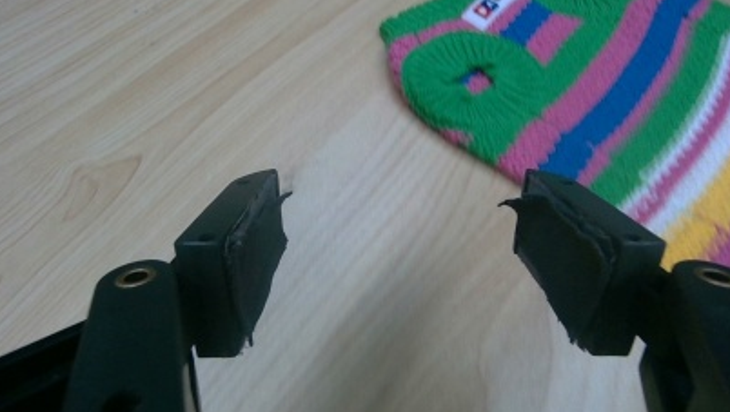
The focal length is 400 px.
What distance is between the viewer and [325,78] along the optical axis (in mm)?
193

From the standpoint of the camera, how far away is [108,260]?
0.155 metres

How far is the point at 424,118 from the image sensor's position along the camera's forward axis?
0.583 ft

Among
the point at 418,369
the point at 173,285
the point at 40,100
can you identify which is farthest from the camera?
the point at 40,100

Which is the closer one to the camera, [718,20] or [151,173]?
[151,173]

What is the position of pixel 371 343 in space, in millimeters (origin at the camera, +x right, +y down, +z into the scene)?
(2, 48, 136)

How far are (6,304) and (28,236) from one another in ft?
0.089

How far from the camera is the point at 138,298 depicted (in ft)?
0.214

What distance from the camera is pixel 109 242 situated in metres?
0.158

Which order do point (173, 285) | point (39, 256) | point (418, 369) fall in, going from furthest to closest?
point (39, 256)
point (418, 369)
point (173, 285)

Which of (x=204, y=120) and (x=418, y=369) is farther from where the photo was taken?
(x=204, y=120)

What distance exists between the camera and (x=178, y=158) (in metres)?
0.175

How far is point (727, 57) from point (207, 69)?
0.254m

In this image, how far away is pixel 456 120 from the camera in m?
0.172

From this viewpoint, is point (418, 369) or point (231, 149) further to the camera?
point (231, 149)

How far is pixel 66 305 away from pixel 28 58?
143 millimetres

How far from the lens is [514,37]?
19.4 centimetres

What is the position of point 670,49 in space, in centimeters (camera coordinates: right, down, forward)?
(15.0, -7.7, 18.9)

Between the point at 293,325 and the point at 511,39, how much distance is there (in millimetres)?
168

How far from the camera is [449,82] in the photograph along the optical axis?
18.2cm

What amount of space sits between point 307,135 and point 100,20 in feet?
0.477

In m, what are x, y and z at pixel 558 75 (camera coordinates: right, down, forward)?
(0.091, -0.061, 0.182)

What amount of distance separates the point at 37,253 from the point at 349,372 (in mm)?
132
